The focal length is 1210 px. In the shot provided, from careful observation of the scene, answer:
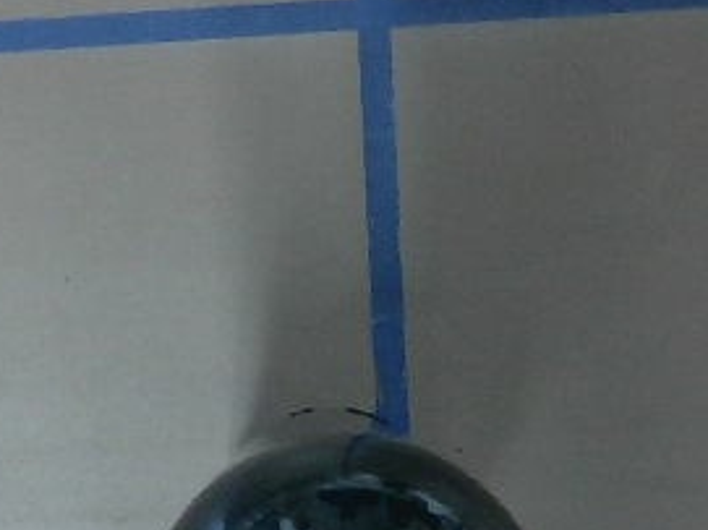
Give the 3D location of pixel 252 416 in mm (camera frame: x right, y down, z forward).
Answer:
(-31, 47, 368)

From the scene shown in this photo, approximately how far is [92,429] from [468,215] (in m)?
0.133

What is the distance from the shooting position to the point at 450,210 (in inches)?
14.67

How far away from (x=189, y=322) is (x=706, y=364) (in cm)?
15.8

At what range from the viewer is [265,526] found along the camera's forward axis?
19.7 cm

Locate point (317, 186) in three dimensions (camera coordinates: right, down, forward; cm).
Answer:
(-1.1, -2.4, 37.1)

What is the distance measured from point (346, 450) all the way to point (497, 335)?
165 mm

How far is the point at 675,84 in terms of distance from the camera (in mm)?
377

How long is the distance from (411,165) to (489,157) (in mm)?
24

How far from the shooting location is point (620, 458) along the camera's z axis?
14.71 inches

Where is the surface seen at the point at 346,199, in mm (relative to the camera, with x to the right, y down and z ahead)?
(-3, -20, 371)

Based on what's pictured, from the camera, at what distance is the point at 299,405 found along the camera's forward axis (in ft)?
1.210

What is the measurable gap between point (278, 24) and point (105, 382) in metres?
0.121

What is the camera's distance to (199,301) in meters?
0.368

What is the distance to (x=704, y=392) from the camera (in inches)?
14.78

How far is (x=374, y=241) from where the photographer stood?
0.371 meters

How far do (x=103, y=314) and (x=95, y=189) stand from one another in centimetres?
3.9

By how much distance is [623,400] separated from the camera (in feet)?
1.227
